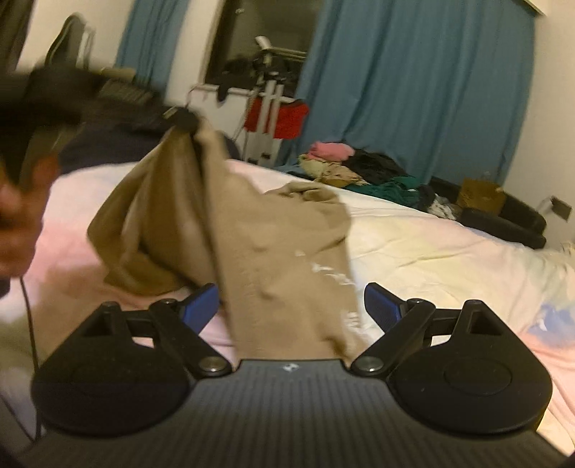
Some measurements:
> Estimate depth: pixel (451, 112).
1414 mm
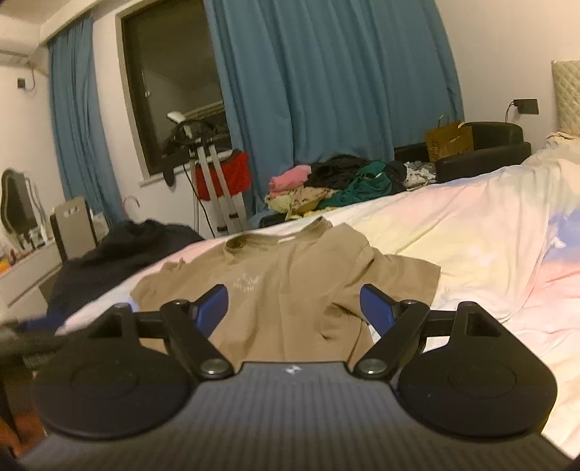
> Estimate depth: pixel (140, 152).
1696 mm
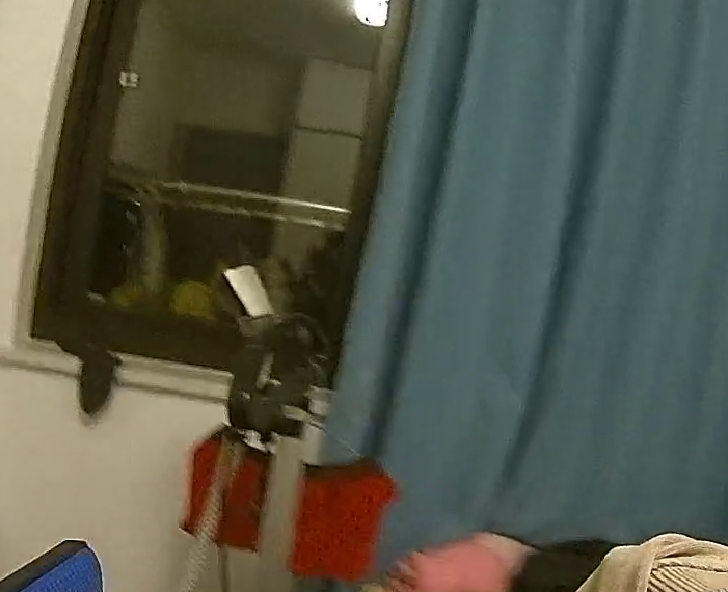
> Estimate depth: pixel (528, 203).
1541 mm
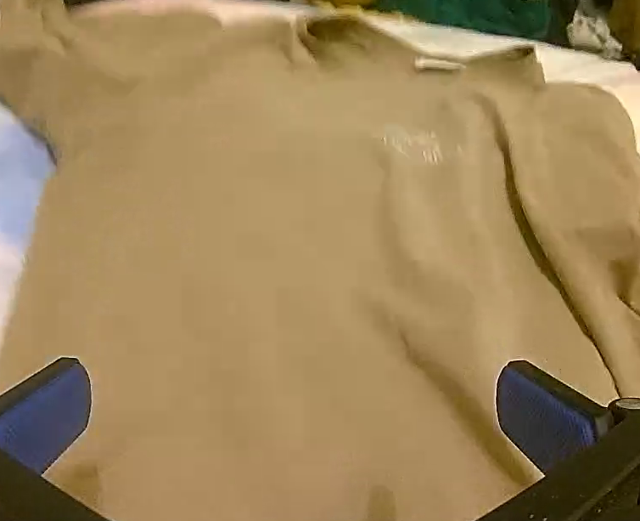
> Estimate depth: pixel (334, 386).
287 mm
